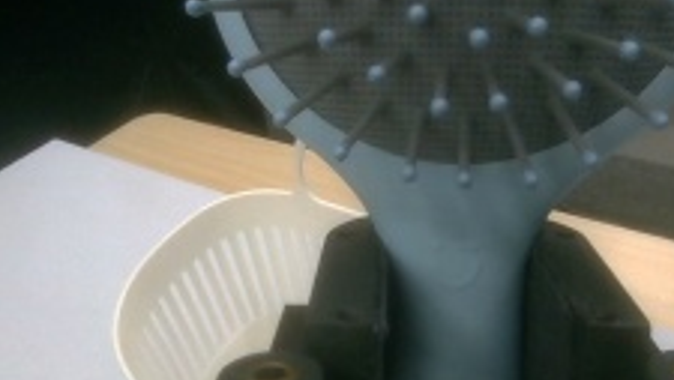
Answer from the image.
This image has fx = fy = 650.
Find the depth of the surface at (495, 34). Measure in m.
0.079
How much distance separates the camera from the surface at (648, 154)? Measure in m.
1.601
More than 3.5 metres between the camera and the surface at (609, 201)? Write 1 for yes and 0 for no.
0
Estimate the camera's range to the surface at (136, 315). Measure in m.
0.257
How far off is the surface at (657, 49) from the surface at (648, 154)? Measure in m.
1.707
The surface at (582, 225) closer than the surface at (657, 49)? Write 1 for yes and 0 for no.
0
